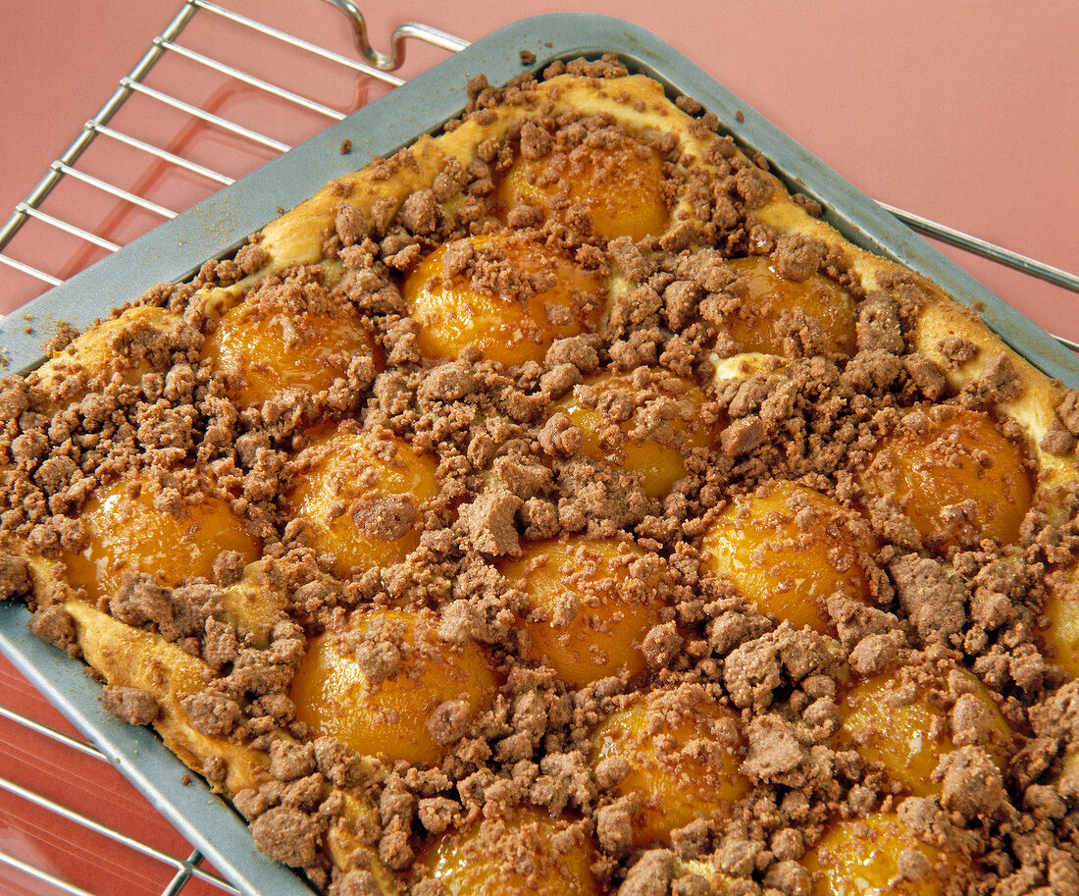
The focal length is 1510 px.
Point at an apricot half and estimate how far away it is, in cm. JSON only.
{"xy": [392, 686], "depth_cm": 38.3}
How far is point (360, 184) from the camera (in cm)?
47.0
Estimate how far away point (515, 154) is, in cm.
48.7
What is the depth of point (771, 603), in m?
0.406
